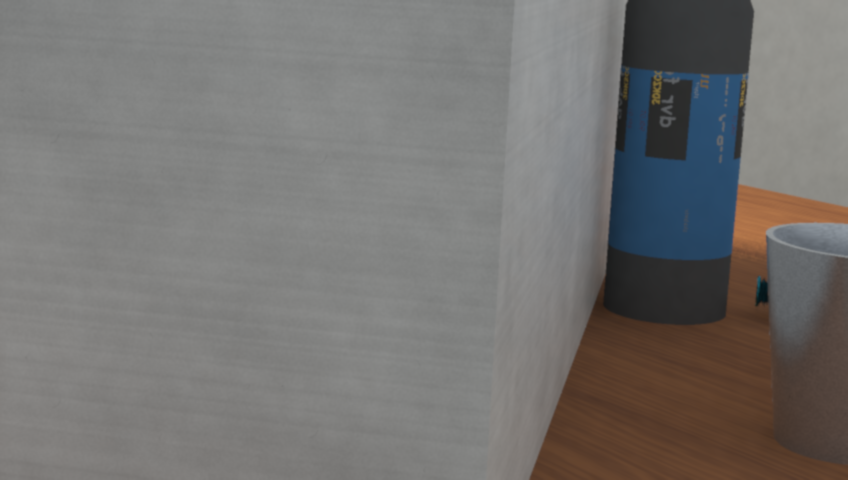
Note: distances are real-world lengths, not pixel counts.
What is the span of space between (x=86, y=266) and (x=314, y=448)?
9.7 centimetres

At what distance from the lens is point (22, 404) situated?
48.2 centimetres

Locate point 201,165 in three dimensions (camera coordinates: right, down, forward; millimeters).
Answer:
(-71, -24, 452)

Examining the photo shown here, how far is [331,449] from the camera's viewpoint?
1.515 ft

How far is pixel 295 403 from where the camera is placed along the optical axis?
1.513 feet

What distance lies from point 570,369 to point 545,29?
0.280 metres

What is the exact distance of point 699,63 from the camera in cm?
81.2

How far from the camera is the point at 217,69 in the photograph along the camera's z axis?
0.445 meters

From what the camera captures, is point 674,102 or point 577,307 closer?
point 577,307

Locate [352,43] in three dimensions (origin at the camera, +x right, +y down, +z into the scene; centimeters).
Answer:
(-2.2, -6.1, 43.4)

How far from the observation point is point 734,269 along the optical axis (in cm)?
100.3

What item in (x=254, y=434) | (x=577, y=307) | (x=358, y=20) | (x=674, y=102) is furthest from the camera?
(x=674, y=102)

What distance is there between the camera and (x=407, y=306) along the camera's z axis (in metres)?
0.447

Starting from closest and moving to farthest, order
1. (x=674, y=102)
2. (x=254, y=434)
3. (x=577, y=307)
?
(x=254, y=434), (x=577, y=307), (x=674, y=102)

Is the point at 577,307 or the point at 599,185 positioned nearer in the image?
the point at 577,307

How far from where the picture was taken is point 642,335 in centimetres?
81.6

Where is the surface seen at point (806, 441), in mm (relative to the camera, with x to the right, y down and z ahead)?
(170, 90, 626)

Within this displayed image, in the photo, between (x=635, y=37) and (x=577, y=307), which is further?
(x=635, y=37)

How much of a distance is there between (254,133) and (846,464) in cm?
32.5

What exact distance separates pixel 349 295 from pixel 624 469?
203mm

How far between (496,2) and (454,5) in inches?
0.51

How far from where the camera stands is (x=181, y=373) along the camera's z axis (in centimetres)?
46.7

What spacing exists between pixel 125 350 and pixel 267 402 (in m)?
0.051
